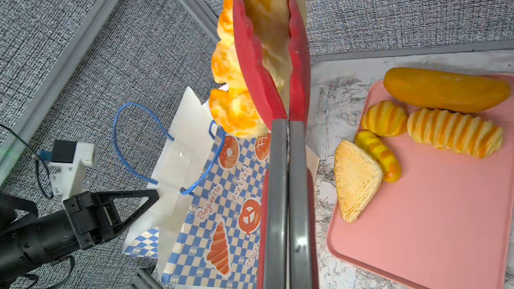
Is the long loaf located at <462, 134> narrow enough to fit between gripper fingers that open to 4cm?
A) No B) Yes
A
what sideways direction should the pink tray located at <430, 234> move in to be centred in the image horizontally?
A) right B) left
B
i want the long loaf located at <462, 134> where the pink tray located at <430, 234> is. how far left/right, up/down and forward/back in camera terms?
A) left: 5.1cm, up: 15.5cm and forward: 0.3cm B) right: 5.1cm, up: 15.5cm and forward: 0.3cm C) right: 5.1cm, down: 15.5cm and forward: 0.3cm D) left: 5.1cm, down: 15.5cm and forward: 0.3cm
D
